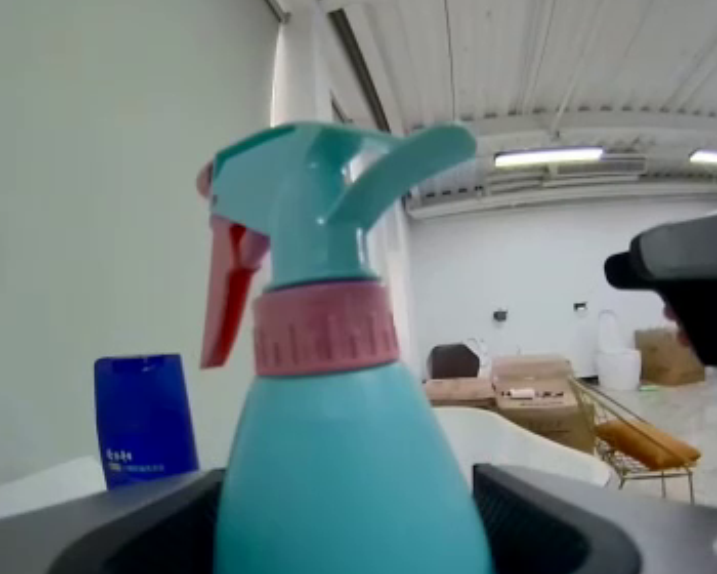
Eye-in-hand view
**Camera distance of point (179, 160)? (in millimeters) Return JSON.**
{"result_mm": 662}

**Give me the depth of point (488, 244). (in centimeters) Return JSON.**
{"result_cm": 359.7}

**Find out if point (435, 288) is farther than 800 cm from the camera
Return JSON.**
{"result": false}

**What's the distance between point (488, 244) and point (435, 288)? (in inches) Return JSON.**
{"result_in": 32.7}

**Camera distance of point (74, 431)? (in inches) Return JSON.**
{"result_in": 13.2}

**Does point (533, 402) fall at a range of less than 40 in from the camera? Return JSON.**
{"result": false}

